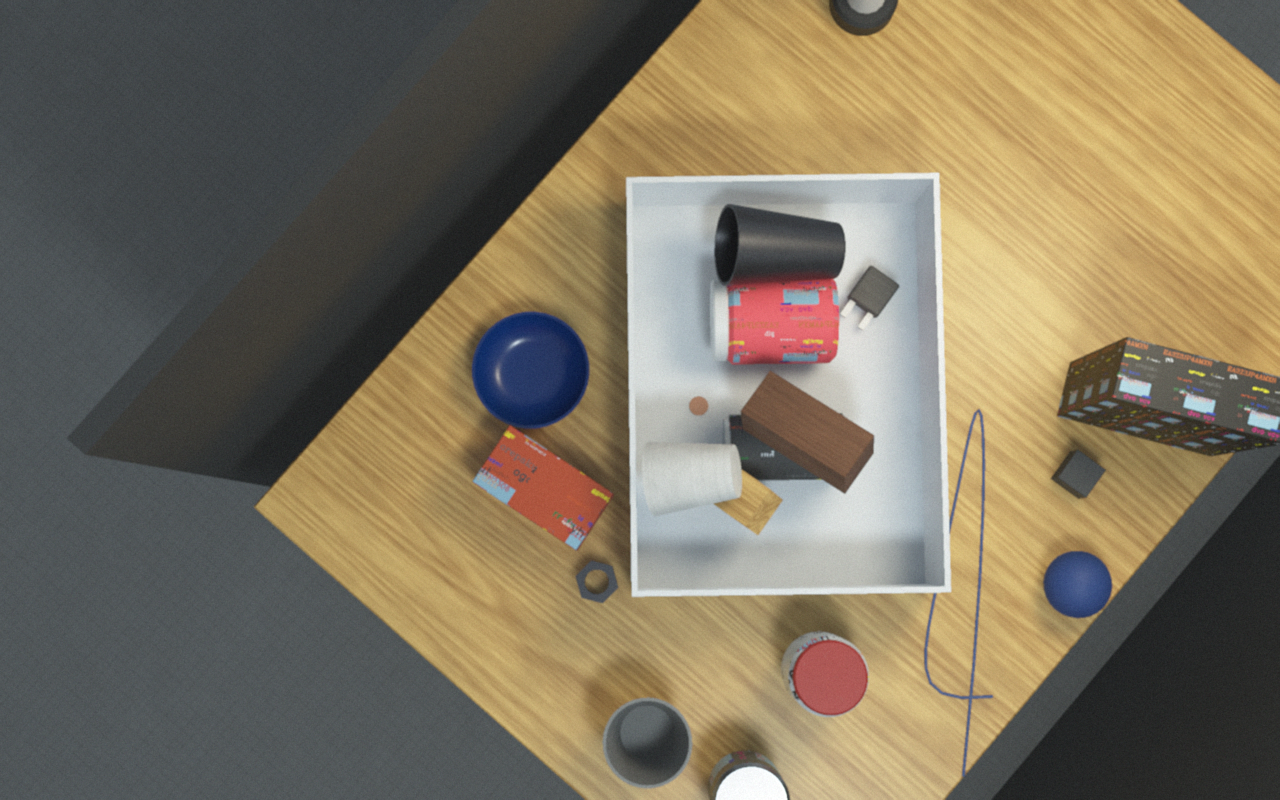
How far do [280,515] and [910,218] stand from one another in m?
0.710

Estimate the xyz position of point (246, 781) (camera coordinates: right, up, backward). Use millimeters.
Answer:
(-585, -567, -2614)

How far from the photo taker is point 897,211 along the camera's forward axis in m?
1.803

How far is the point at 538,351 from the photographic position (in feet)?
5.874

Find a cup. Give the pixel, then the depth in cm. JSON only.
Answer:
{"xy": [775, 247], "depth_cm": 166.7}

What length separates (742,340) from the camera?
5.613 ft

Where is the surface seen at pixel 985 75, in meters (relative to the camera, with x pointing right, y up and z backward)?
(0.357, 0.336, -1.818)

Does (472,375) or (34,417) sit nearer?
(472,375)

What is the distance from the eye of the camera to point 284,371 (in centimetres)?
176.1

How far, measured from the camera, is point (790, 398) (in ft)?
5.479

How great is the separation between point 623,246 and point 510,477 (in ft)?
0.893

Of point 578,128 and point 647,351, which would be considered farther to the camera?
point 578,128

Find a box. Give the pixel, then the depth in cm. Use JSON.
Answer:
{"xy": [543, 488], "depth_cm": 171.4}

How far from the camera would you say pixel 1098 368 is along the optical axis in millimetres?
1658

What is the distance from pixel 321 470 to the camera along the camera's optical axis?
178.4 cm

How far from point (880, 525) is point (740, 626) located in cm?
17.4

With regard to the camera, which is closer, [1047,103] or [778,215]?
[778,215]

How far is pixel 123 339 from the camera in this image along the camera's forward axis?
2672 mm

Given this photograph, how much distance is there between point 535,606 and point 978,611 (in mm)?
446
